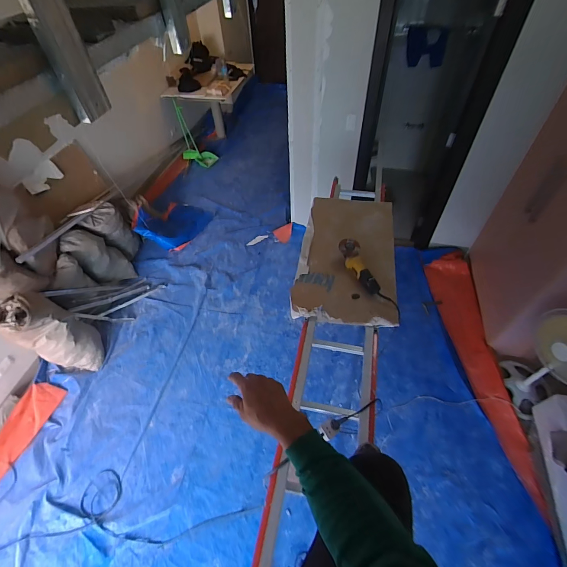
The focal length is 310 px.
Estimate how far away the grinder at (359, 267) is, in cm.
145.0
